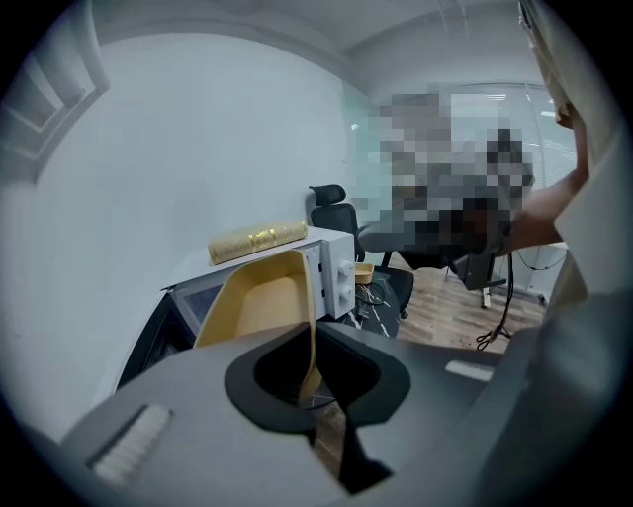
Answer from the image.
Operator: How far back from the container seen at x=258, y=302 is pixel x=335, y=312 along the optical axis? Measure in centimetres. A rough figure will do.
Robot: 22
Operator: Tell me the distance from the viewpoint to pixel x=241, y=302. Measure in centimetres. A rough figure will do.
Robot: 19
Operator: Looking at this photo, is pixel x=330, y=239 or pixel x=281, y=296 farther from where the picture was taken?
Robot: pixel x=330, y=239
